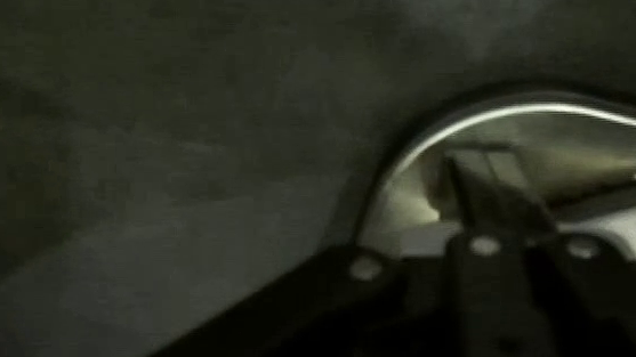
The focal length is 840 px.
I'd like the distance from the camera to the surface at (179, 267). Use meters. Tell me briefly.
Answer: Around 0.205 metres.
Where along the depth axis is the surface at (498, 334), counting from the camera (meters)? Tell me briefly.
Answer: 0.099 metres from the camera.
Estimate how far from the lens the surface at (380, 123) is. Use meters. Tell me briefly.
Answer: Around 0.175 metres.
Guess how far the surface at (447, 33) is from the lens. Use meters. Tell me briefly.
Answer: That's 0.160 metres.
Please tell me the depth of the surface at (612, 32) as seen from the camera. Use meters. Tell me briefly.
Answer: Around 0.163 metres.
Let me know the depth of the surface at (630, 114). Use meters. Tell me briefly.
Answer: Around 0.171 metres.
